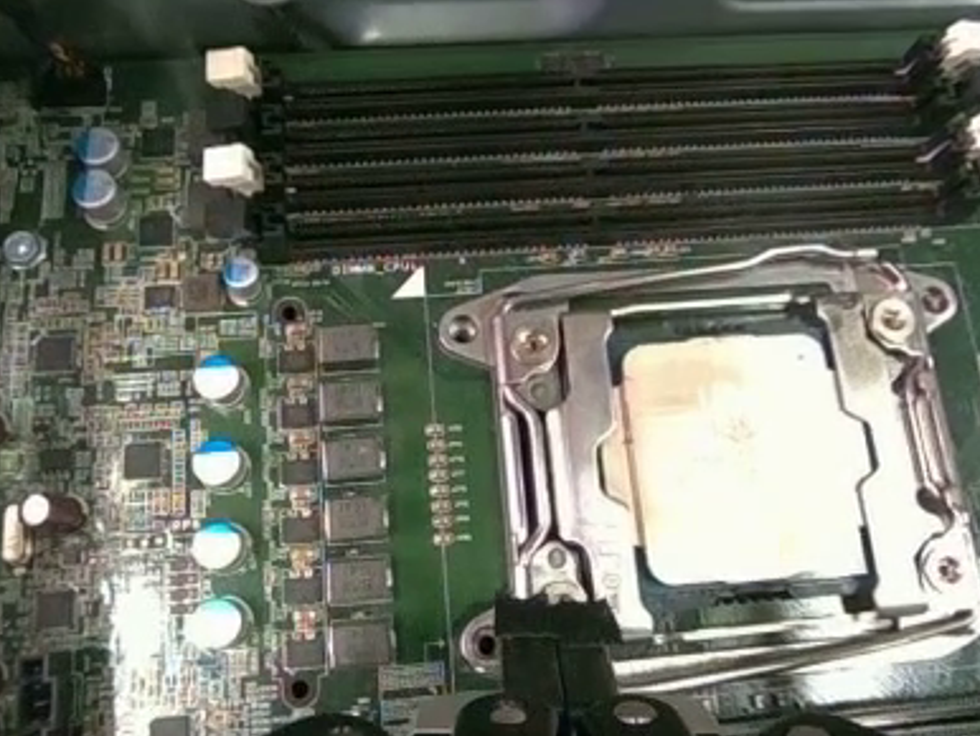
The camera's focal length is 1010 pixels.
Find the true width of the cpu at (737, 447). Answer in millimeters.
50 mm

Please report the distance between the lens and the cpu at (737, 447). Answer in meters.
0.182 m

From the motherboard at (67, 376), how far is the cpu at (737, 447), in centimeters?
12.4 cm

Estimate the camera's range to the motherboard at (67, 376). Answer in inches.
7.3 in

